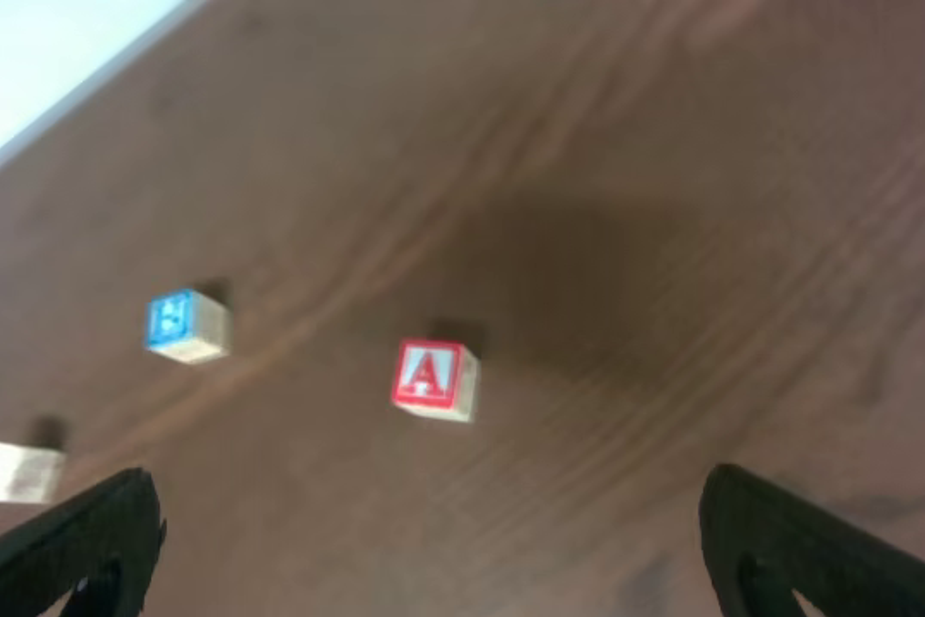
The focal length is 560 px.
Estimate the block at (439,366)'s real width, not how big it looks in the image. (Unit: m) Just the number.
0.038
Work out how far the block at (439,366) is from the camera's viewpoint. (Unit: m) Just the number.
0.246
